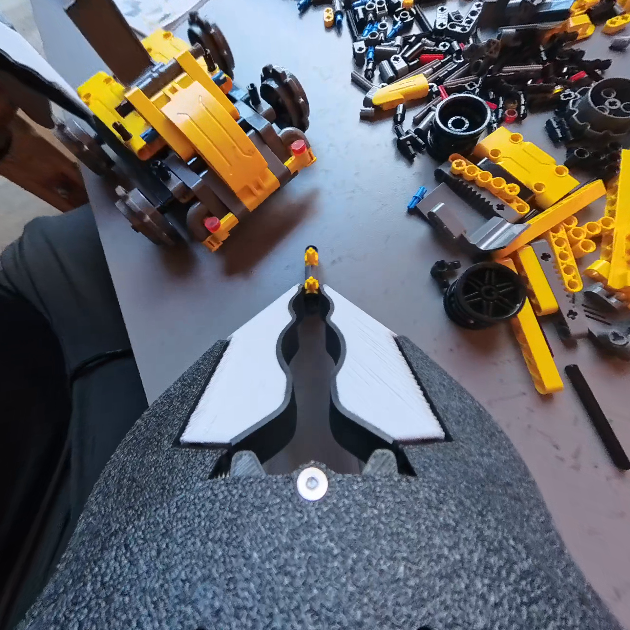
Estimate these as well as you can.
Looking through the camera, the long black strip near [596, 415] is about 12.3 cm away.
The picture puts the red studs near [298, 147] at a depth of 14.7 cm.
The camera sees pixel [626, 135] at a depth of 15.1 cm.
